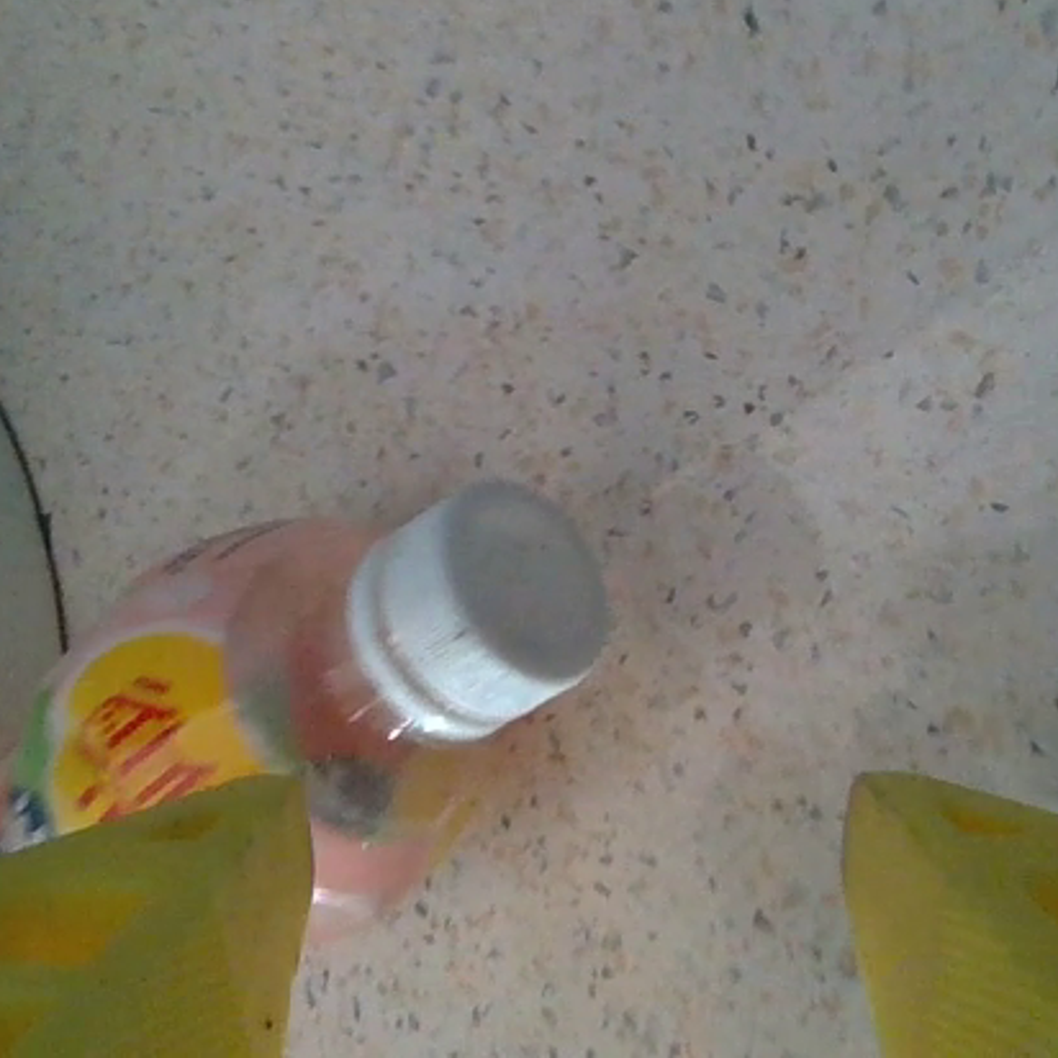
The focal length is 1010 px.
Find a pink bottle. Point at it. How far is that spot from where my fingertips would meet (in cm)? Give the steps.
Where the fingertips would meet: at (576, 825), depth ≈ 9.3 cm
Pink bottle: at (347, 653), depth ≈ 13.4 cm
Ahead = object depth - fingertip depth = 13.4 - 9.3 = 4.1 cm
Right of the fingertips ≈ -3.0 cm
Down from the fingertips ≈ -0.8 cm
Distance = √(ahead² + right² + down²) = √(4.1² + (-3.0)² + (-0.8)²) = 5.1 cm
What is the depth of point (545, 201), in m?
0.17
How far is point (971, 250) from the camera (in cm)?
13.1
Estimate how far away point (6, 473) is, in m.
0.29
